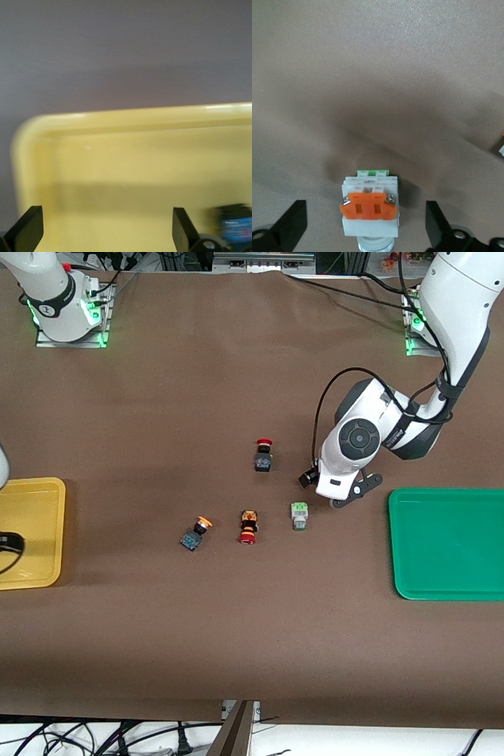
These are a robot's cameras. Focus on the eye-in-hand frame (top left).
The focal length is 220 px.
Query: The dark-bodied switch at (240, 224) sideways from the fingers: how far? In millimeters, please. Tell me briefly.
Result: 122 millimeters to the right.
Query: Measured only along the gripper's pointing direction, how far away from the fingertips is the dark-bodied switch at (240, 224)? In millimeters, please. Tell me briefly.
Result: About 40 millimeters along the axis.
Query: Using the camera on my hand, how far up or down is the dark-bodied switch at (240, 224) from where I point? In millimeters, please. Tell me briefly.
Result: Around 34 millimeters down, I think.
